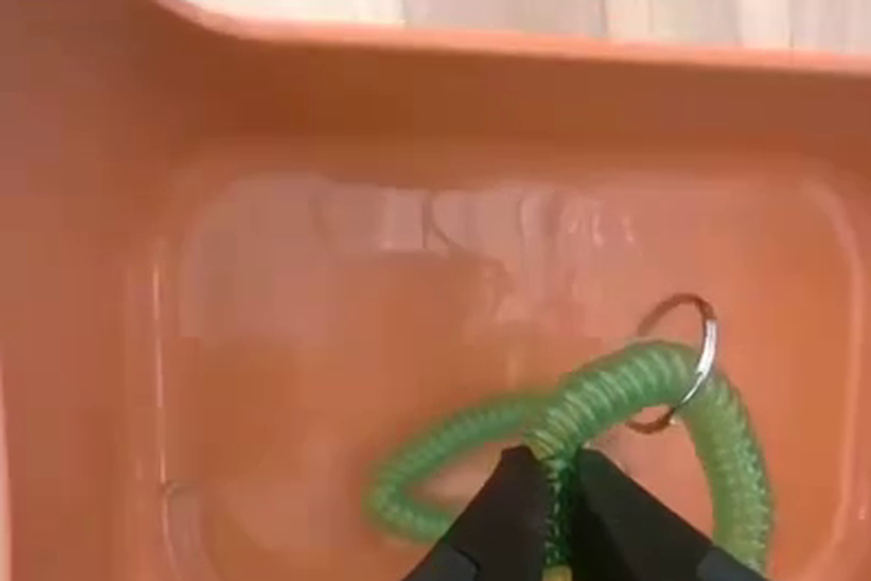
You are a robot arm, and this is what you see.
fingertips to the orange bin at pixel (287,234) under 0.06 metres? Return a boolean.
false
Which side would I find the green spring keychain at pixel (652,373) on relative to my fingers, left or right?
My answer: right.
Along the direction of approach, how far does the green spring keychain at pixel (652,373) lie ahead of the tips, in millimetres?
16 millimetres.
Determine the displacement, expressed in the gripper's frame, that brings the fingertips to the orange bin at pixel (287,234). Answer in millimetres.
The gripper should go 56 millimetres to the left, 29 millimetres up and 72 millimetres forward.
